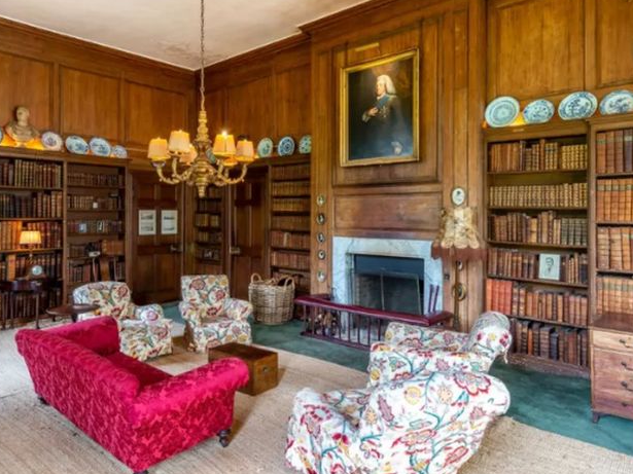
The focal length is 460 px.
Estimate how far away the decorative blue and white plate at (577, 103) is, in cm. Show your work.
Edges: (557, 105), (598, 105)
Actual span ≈ 38.9 cm
Span in the image = 598 − 557 = 41 px
Distance = focal length × actual span ÷ span in the image = 460 × 38.9 ÷ 41 = 436.4 cm
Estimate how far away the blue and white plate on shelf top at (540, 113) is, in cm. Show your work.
Edges: (522, 111), (554, 111)
Actual span ≈ 32.8 cm
Span in the image = 554 − 522 = 32 px
Distance = focal length × actual span ÷ span in the image = 460 × 32.8 ÷ 32 = 471.5 cm
